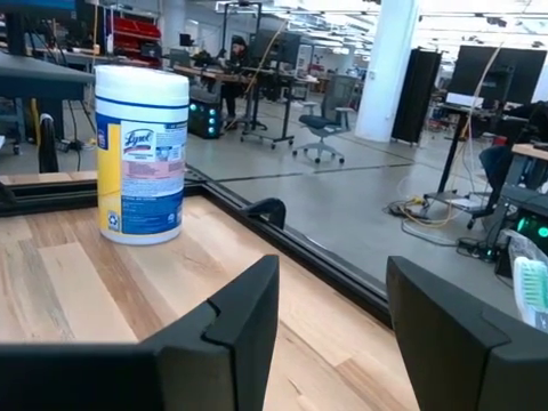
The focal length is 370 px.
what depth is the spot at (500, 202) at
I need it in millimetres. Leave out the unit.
2625
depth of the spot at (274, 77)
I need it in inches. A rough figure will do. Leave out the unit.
196
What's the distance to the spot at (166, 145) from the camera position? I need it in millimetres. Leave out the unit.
456
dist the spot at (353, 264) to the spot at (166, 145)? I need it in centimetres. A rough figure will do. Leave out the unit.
206
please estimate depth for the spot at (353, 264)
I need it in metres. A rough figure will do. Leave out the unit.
2.36
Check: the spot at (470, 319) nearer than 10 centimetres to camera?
yes
